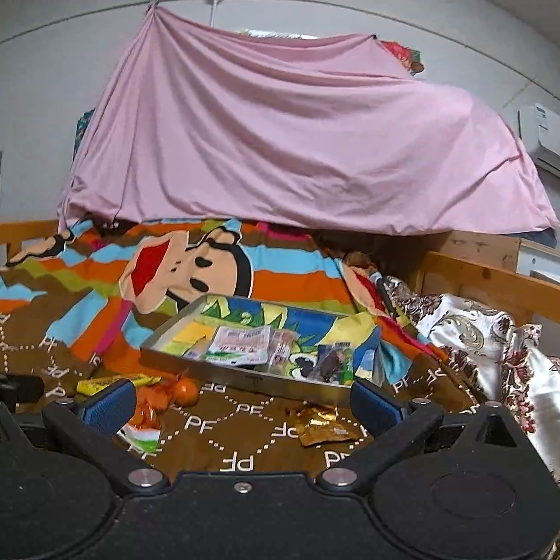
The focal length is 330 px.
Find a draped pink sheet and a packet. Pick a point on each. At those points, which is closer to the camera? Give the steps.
Draped pink sheet: at (208, 123), depth ~ 95.5 cm
Packet: at (235, 347), depth ~ 48.6 cm
Depths: 48.6 < 95.5
Closer to the camera: packet
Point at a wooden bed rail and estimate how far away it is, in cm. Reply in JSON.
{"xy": [521, 295], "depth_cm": 42.2}
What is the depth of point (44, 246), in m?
0.75
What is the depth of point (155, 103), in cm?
100.5
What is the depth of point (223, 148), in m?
0.94
